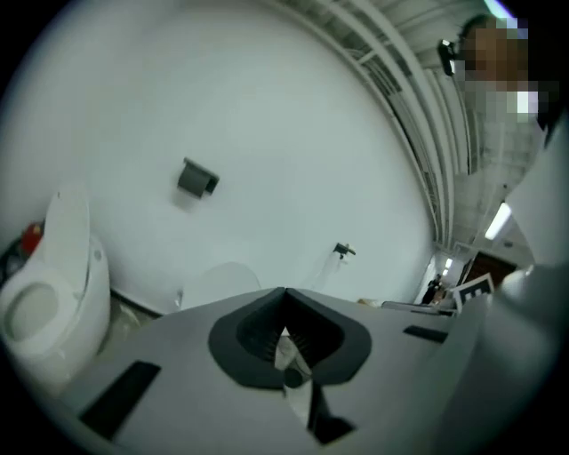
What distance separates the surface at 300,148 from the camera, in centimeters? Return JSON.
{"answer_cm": 75.5}
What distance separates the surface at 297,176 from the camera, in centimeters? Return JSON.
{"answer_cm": 79.5}
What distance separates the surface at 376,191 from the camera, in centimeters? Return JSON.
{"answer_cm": 109.9}
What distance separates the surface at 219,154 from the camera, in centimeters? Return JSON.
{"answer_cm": 61.4}
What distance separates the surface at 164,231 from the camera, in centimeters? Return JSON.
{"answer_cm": 59.9}
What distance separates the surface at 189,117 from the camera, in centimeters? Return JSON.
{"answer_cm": 50.1}
